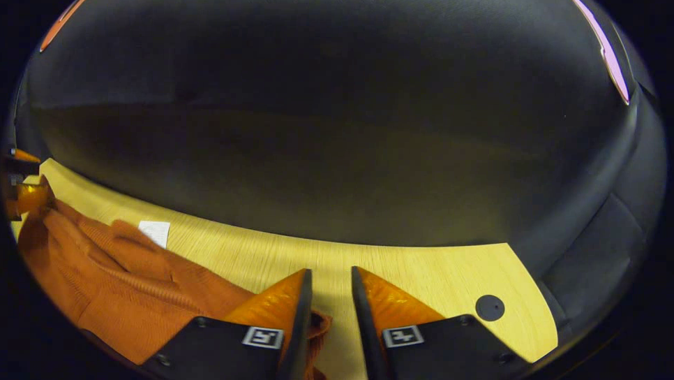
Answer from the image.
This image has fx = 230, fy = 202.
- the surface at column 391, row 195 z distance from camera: 20 centimetres
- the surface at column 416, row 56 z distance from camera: 11 centimetres
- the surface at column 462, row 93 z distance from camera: 13 centimetres
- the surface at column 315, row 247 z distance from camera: 24 centimetres
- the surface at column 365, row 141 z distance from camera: 16 centimetres
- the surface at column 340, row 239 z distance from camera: 25 centimetres
